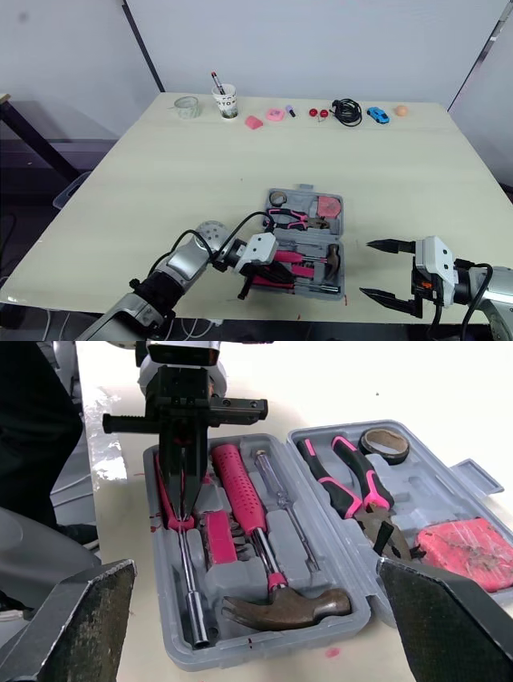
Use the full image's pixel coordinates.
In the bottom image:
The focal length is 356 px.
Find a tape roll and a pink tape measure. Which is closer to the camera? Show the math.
Tape roll: pixel (384, 441), depth ≈ 32.1 cm
Pink tape measure: pixel (469, 555), depth ≈ 22.6 cm
Depths: 22.6 < 32.1
Closer: pink tape measure
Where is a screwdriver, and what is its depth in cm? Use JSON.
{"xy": [282, 504], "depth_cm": 26.9}
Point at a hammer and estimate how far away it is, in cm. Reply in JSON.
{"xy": [285, 609], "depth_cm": 20.4}
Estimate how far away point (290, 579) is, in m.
0.22
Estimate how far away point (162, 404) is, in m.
0.23
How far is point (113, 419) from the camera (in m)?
0.25
